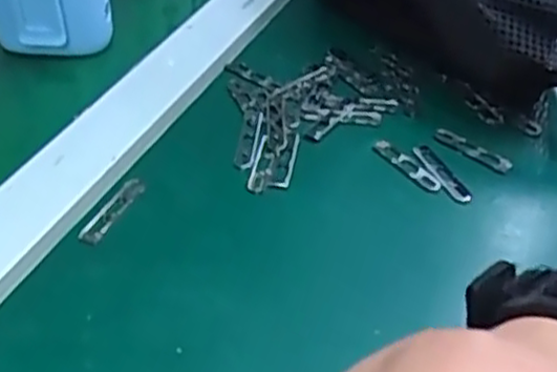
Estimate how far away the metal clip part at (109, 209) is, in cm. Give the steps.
Edges: (141, 180), (84, 242)
Real size ≈ 3.9 cm
Size in pixels = √((141 − 84)² + (242 − 180)²) = 84 px
Focal length ≈ 750 px
Distance from the camera = focal length × real size / size in pixels = 750 × 3.9 / 84 = 34.8 cm
